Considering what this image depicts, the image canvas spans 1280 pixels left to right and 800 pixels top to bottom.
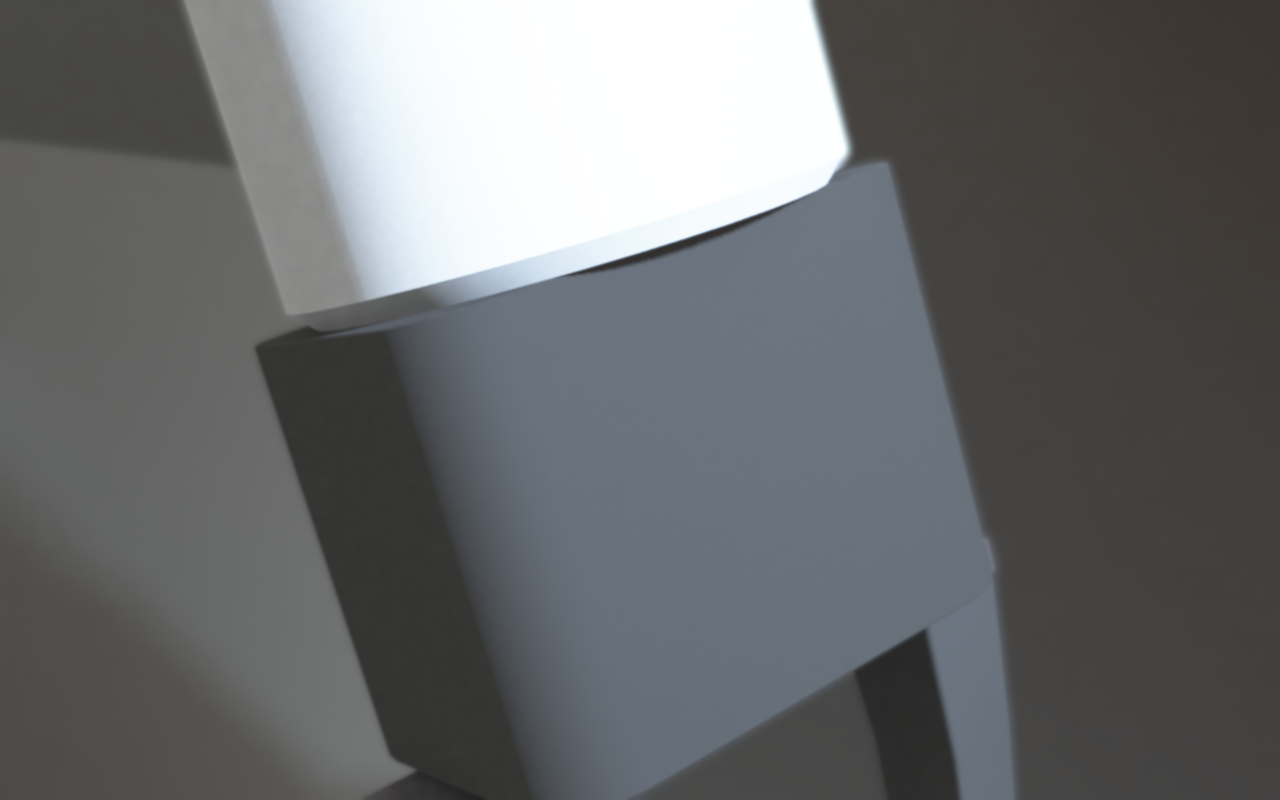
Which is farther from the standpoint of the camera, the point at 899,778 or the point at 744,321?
the point at 899,778

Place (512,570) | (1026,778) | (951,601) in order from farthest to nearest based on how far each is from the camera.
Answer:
(1026,778)
(951,601)
(512,570)

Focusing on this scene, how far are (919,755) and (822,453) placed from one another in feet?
0.22

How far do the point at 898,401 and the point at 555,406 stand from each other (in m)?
0.05

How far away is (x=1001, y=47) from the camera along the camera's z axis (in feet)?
10.67

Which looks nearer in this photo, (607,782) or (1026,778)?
(607,782)

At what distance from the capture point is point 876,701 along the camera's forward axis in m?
0.23

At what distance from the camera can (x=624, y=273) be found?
17.1 cm

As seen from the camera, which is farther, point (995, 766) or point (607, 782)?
point (995, 766)

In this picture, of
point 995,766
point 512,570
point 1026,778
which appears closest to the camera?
point 512,570

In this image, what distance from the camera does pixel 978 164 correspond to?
9.153ft

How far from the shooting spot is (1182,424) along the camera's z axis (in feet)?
6.92

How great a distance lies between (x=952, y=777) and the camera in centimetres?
22.6

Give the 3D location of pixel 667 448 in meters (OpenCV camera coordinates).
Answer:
(0.003, 0.006, 0.173)

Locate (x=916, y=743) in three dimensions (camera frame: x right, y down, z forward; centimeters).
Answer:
(4.2, 5.2, 23.0)

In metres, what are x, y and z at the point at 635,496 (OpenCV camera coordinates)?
(-0.001, 0.011, 0.171)

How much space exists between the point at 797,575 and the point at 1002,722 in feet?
0.21

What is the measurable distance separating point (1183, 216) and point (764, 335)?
2613 mm

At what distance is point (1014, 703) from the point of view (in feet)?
5.51

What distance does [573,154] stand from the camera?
161mm

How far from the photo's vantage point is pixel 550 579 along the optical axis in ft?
0.54
